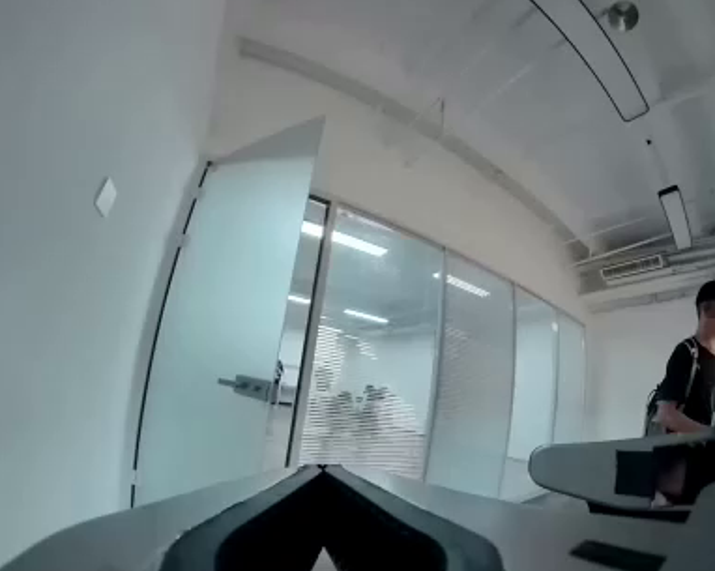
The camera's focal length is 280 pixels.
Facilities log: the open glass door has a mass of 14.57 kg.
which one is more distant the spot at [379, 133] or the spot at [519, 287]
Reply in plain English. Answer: The spot at [519, 287] sits farther back.
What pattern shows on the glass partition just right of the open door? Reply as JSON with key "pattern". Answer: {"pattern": "horizontal stripes"}
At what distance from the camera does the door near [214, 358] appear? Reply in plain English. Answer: Somewhere near 3 feet.
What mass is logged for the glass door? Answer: The glass door is logged at 14.57 kg.
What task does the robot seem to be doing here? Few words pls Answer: Possibly moving near an office doorway
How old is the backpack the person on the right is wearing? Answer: Can't tell the backpack's age from a photo.
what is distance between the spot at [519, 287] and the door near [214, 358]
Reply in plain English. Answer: Estimated: 10 feet.
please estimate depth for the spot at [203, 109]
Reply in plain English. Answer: I'd say 4 feet.
